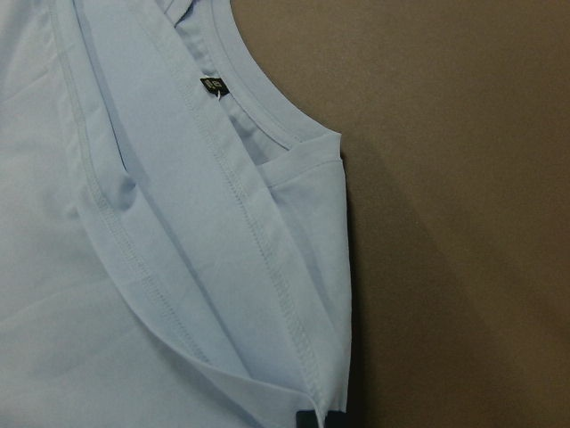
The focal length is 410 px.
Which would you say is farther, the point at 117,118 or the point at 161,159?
the point at 117,118

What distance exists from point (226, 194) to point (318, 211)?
0.184 feet

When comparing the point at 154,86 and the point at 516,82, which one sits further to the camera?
the point at 154,86

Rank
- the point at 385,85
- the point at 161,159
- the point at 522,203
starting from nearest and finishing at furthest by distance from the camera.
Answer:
the point at 522,203 → the point at 385,85 → the point at 161,159

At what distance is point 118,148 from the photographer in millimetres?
277

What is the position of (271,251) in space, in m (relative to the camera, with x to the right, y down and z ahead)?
(-0.008, 0.021, 0.220)

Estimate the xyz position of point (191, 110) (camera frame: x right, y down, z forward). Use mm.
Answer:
(-63, -68, 273)

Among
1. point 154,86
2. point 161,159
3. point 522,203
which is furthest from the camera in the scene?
point 154,86

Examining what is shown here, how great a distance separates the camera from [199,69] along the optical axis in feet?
0.925

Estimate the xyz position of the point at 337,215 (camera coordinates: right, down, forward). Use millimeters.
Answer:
(27, 1, 222)

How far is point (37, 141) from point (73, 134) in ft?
0.115

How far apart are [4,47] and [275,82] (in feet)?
0.854

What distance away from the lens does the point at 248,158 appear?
247 mm

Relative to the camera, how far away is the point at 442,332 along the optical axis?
0.195 meters

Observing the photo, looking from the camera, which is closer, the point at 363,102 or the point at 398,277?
the point at 398,277

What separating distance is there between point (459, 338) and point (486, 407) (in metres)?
0.031

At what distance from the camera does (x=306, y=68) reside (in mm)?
263

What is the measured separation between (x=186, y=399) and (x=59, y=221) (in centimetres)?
15.0

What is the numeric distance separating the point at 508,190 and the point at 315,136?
0.351 ft

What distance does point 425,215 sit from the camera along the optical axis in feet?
0.704

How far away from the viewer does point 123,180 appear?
10.53 inches

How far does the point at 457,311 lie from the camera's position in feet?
0.645

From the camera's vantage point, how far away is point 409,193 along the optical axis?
22.0cm
